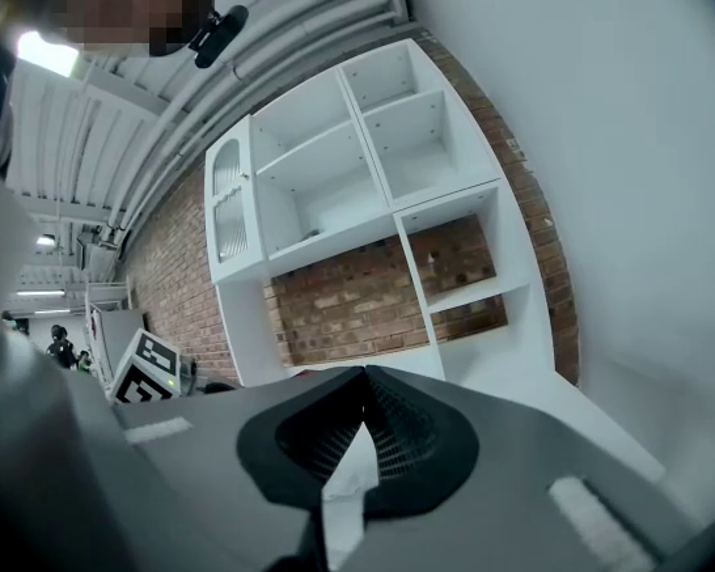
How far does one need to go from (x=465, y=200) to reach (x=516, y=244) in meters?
0.164

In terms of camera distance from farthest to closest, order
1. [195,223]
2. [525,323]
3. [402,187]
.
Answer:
1. [195,223]
2. [402,187]
3. [525,323]

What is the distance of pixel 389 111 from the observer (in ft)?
1.457

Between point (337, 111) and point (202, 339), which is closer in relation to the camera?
point (337, 111)

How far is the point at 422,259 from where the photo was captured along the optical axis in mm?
718

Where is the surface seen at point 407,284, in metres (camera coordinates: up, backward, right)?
(0.004, -0.746, 0.194)

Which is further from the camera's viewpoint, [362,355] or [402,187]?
[362,355]

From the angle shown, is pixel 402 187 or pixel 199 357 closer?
pixel 402 187

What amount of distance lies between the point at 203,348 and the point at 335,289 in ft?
3.813

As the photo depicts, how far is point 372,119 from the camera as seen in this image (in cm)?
46.8

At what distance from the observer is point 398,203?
0.443m

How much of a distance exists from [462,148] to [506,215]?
0.251 meters

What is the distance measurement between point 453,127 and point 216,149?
94.3cm

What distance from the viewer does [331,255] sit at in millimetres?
771

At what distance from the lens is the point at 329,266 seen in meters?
0.846

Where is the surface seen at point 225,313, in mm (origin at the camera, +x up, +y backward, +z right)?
(-111, -680, -499)

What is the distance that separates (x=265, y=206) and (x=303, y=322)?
53.7cm

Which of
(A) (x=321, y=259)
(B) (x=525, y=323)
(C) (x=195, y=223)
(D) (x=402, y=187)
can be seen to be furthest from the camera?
(C) (x=195, y=223)

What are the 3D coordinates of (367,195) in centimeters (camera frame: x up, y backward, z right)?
(34.2, -70.0, 3.6)

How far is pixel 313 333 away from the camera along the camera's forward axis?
896 millimetres

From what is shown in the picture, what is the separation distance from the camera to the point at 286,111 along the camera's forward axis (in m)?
0.613

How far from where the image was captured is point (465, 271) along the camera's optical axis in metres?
0.670

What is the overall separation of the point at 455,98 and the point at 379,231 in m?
0.444
